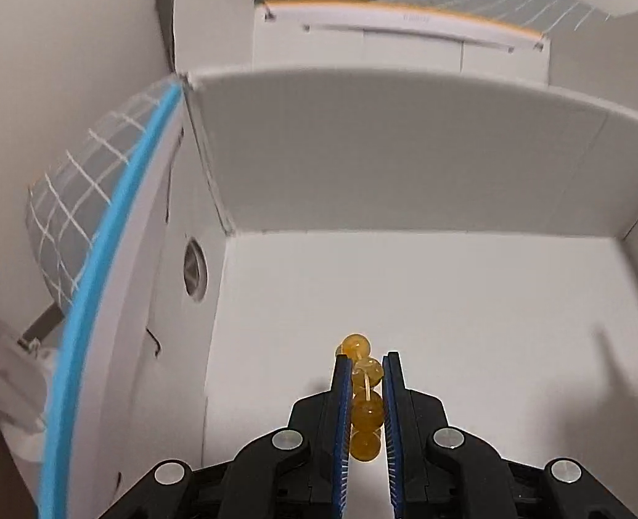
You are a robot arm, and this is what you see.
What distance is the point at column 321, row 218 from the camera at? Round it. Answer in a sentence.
The point at column 321, row 218 sits 0.25 m from the camera.

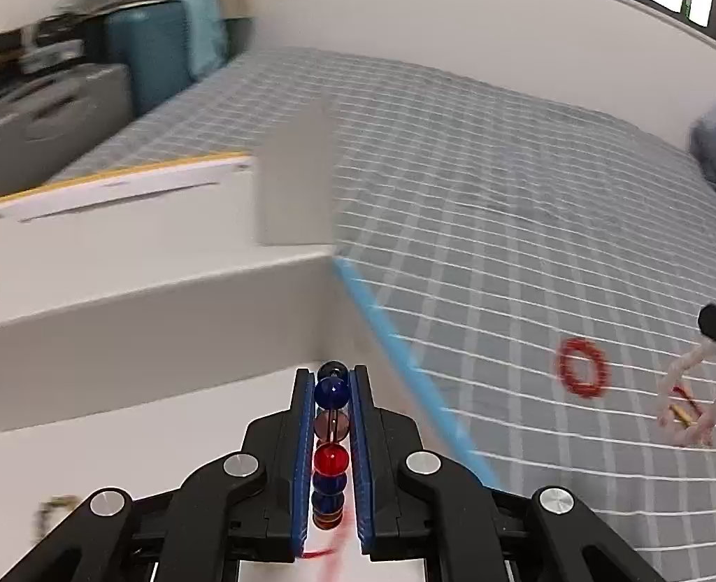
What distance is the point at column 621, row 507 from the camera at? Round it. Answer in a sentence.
The point at column 621, row 507 sits 0.29 m from the camera.

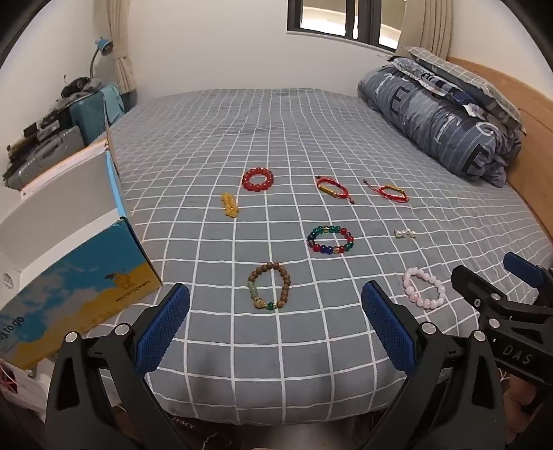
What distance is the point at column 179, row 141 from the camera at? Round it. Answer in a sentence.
The point at column 179, row 141 sits 0.60 m from the camera.

